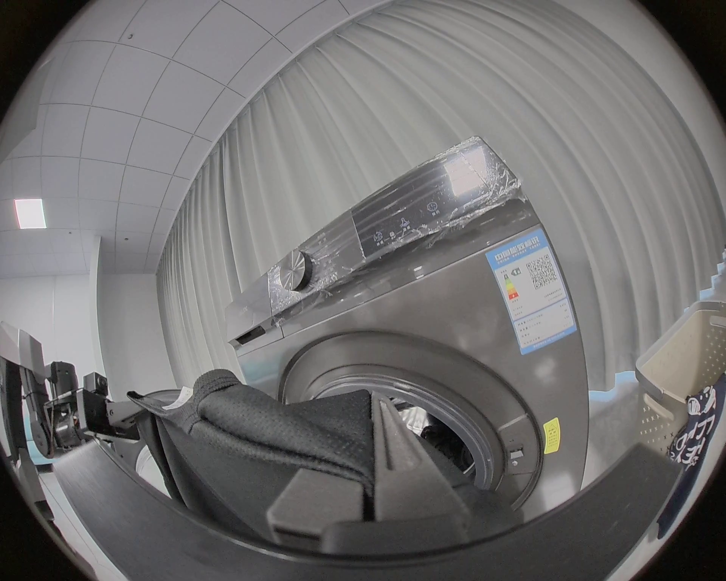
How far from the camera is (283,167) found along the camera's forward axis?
101.5 centimetres

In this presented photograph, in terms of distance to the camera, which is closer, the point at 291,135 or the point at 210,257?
the point at 291,135

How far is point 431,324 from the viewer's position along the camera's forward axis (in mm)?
204

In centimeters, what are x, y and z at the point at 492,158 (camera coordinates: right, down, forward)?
(13.5, -13.9, 16.0)

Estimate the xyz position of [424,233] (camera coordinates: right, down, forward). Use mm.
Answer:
(62, -57, 192)

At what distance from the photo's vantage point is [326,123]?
90.8 cm

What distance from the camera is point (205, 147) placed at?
4.775 ft

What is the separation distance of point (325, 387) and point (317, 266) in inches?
7.25

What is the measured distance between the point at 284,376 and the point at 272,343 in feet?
0.216

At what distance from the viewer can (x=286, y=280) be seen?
0.278m

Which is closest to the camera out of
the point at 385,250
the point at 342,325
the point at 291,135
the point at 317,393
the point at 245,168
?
the point at 385,250

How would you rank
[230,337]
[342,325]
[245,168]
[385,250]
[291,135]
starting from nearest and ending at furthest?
[385,250] < [342,325] < [230,337] < [291,135] < [245,168]

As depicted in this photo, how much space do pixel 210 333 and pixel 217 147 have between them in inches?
77.10

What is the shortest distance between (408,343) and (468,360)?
70 millimetres

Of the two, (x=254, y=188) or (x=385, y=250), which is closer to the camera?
(x=385, y=250)

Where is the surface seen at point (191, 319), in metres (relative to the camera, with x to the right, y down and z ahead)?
(-1.866, 0.316, 1.690)

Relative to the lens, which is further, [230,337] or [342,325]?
[230,337]

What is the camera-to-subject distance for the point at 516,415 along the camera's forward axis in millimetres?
165

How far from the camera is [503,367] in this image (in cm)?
17.1

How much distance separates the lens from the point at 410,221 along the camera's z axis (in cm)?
20.2

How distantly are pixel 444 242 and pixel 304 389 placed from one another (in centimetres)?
31.8

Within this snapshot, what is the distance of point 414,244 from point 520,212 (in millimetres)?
117

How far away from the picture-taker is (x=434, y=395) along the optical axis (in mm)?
212
